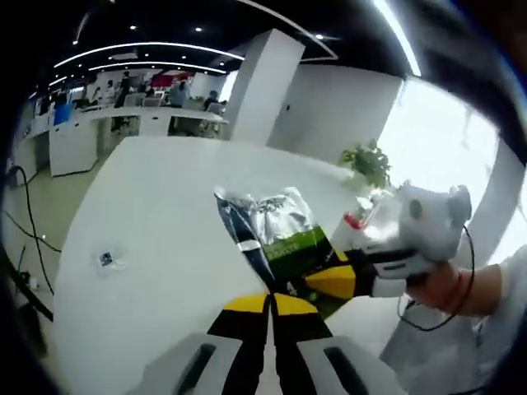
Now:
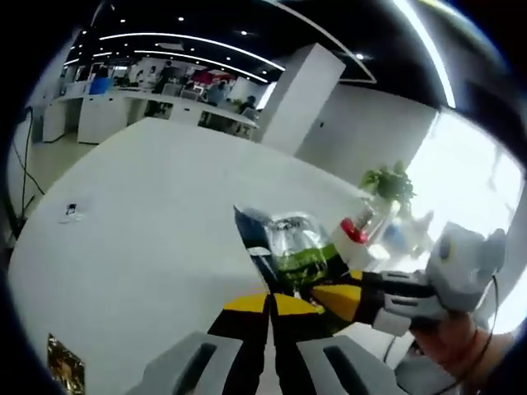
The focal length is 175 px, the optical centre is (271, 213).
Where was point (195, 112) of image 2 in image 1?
[164, 119]
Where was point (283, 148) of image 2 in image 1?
[255, 139]
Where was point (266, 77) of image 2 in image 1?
[224, 68]
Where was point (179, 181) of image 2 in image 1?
[193, 203]
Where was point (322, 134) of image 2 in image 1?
[290, 117]
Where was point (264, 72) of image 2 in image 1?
[222, 64]
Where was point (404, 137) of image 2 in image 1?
[372, 109]
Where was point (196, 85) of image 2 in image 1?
[156, 91]
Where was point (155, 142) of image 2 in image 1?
[148, 166]
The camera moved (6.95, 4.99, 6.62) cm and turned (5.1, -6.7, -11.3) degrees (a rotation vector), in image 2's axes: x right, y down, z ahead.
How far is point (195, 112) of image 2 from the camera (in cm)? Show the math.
In image 1: (164, 119)
Lens distortion: too large to triangulate
Depth ≈ 176.0 cm
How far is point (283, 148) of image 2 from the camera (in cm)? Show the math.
In image 1: (255, 139)
Lens distortion: too large to triangulate
Depth ≈ 267.2 cm
